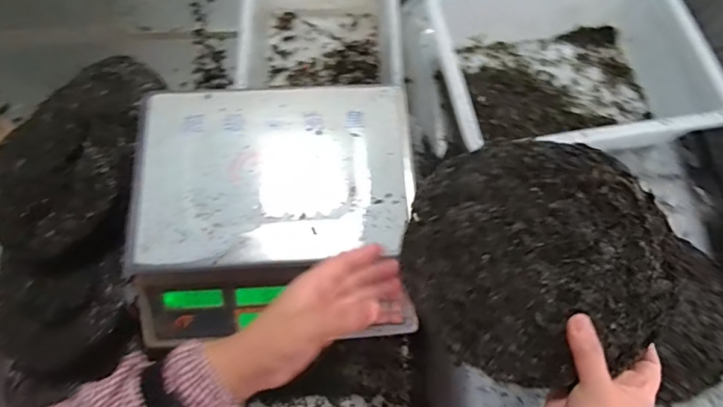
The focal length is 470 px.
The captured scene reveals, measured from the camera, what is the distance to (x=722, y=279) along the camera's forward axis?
555 mm

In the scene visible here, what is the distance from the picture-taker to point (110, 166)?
65.9cm

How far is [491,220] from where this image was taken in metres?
0.405

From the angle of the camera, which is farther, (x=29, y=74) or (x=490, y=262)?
(x=29, y=74)

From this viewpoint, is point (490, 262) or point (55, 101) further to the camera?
point (55, 101)

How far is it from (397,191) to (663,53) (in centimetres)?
47.9

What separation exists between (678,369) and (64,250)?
30.08 inches

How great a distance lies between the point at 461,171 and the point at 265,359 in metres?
0.225

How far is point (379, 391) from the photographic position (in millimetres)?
717

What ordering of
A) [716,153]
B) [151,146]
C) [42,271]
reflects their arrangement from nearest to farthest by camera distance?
1. [151,146]
2. [42,271]
3. [716,153]

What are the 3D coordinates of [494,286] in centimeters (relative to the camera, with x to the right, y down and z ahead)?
(11.3, 7.1, 40.2)

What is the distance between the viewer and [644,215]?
37.8cm

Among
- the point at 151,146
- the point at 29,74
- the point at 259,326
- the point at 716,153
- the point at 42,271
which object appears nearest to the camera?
the point at 259,326

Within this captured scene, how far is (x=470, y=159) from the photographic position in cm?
41.8

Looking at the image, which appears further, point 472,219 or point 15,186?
point 15,186

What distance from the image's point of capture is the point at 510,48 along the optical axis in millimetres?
767

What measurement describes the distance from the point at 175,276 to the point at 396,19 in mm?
585

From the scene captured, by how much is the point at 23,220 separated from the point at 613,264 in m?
0.702

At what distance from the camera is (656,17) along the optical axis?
2.316 ft

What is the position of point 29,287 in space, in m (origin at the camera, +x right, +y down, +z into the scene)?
(-0.454, 0.115, 0.647)

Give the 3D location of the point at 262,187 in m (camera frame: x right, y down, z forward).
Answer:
(-0.117, -0.019, 0.560)

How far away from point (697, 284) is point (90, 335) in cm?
76.8

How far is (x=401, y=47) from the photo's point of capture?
2.666 ft
